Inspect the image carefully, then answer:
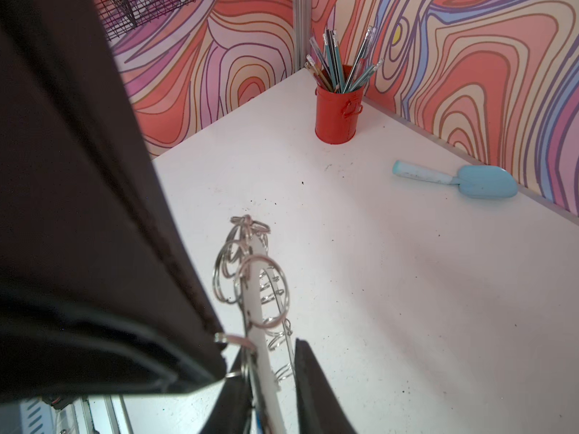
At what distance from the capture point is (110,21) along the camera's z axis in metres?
0.413

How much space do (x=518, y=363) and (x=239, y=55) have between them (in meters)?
0.760

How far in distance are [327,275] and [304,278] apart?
38 millimetres

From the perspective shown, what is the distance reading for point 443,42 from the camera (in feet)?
1.556

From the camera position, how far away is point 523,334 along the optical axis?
0.356 meters

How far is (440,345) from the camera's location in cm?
35.2

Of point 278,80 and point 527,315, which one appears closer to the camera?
point 527,315

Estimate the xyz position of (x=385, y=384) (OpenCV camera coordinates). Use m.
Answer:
(0.125, 0.207, 0.330)

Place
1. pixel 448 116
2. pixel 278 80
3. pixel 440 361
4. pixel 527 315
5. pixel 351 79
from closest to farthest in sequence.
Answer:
pixel 440 361
pixel 527 315
pixel 351 79
pixel 448 116
pixel 278 80

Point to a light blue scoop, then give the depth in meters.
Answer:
[479,182], 0.470 meters

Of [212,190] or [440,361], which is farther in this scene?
[212,190]

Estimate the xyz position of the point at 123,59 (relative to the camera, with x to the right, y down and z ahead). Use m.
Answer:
(-0.335, -0.297, 0.462)

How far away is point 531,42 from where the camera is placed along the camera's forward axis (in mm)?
395

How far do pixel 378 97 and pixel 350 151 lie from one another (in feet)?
0.649

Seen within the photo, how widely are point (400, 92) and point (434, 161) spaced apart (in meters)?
0.182

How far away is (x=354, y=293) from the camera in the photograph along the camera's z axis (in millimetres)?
390

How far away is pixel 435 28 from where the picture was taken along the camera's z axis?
47.1 cm

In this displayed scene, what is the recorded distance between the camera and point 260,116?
2.034 ft
